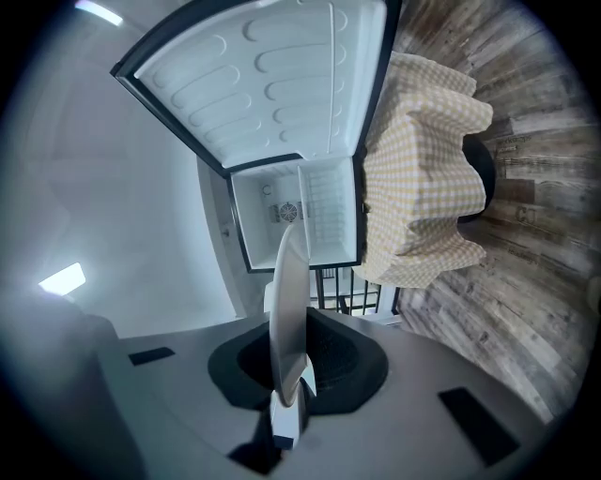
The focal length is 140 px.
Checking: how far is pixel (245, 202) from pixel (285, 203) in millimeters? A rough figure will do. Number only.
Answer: 201
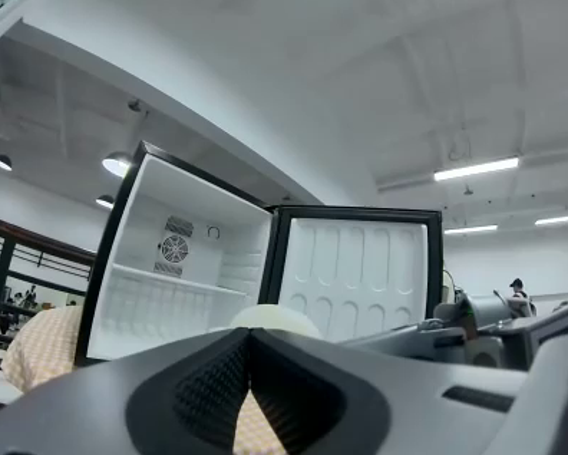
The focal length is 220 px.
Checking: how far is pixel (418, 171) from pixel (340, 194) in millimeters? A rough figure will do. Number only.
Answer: 2137
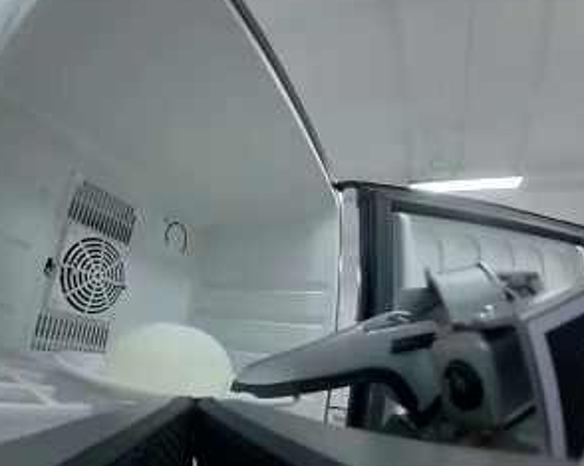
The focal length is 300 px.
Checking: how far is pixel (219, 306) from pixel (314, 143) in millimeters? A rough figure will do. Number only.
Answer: 236
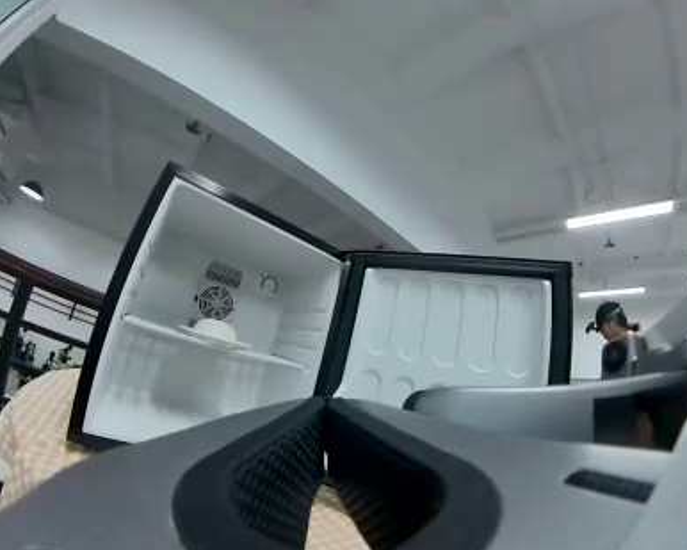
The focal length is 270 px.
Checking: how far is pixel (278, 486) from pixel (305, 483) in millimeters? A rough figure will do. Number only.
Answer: 19
